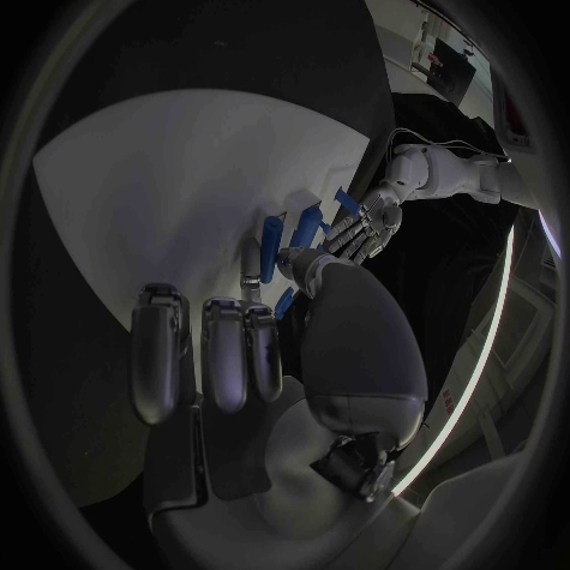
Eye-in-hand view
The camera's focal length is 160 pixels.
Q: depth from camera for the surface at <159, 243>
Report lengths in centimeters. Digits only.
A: 6.1
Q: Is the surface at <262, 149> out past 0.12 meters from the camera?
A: no
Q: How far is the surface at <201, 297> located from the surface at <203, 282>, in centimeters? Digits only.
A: 1.2
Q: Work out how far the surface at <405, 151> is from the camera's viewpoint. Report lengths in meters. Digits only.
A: 0.266
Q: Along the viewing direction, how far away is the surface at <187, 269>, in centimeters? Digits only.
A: 8.6
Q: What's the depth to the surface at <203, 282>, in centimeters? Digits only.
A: 10.4
